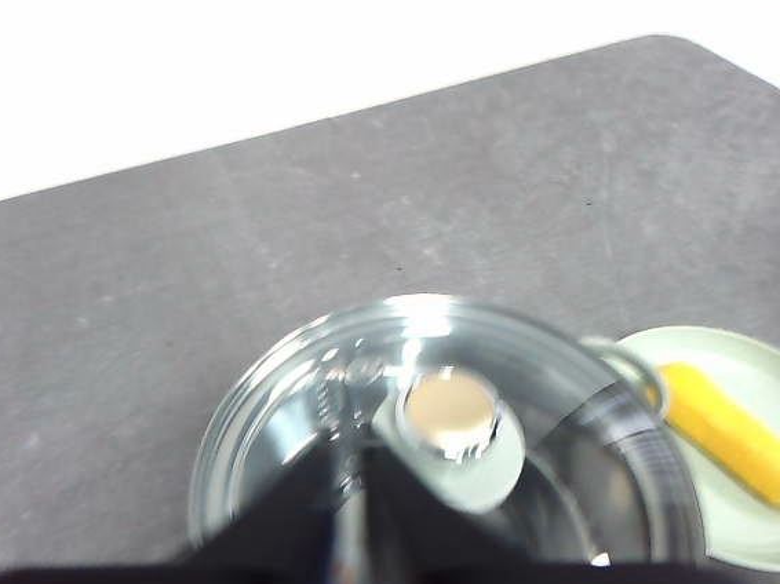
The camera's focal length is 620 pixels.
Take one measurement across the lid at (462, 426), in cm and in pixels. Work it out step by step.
Physical span: about 23.7 cm
Edges: (215, 413), (666, 437)
Span in the image = sqrt((666 - 215)^2 + (437 - 413)^2) = 452 px
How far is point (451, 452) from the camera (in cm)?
26.0
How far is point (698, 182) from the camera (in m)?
0.69
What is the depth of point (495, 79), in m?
0.86
